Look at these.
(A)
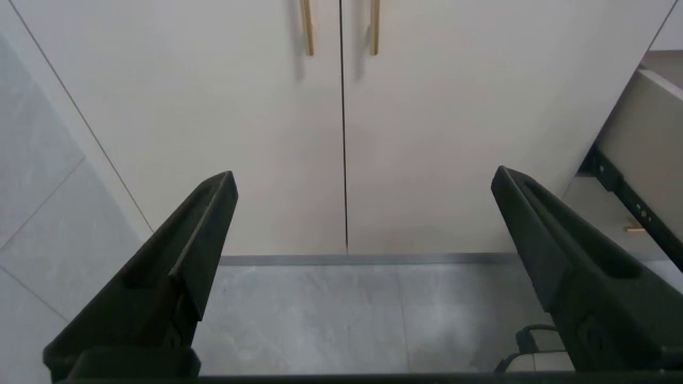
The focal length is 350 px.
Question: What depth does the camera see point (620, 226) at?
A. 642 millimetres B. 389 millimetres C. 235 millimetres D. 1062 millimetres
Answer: A

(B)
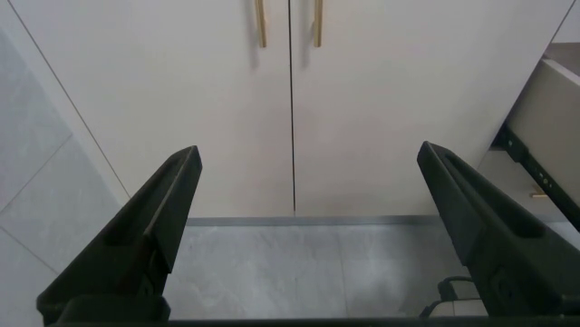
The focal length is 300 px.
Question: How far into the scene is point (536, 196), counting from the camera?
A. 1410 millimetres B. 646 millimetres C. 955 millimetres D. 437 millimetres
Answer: B

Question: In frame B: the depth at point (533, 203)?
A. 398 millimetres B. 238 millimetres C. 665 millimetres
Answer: C

